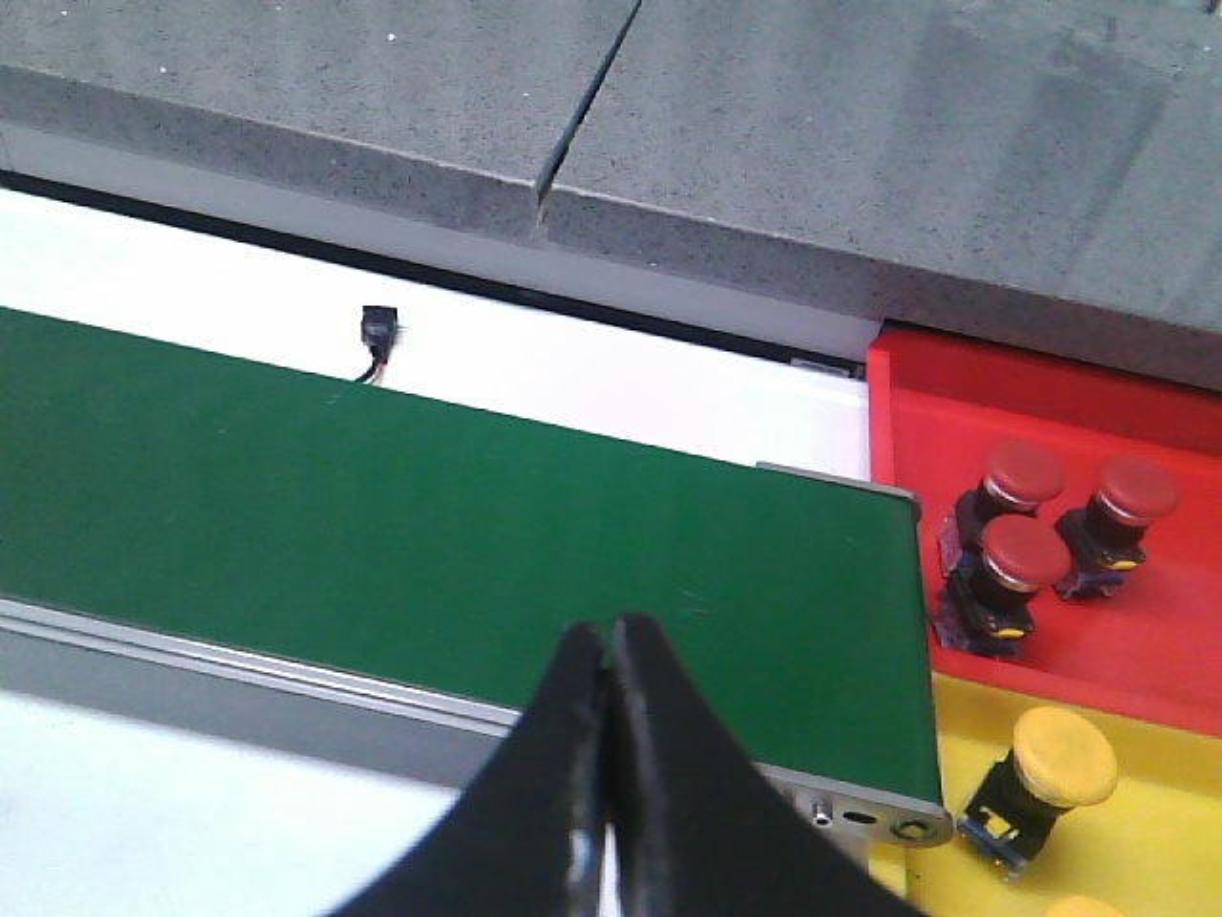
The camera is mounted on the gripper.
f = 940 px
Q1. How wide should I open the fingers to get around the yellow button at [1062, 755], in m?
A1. Somewhere near 0.036 m.

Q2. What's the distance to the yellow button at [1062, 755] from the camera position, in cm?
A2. I'd estimate 34.5 cm.

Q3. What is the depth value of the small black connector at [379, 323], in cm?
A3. The depth is 56.8 cm.

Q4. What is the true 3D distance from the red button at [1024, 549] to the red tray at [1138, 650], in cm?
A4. About 12.2 cm.

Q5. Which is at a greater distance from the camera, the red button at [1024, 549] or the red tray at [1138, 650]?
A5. The red tray lies farther out.

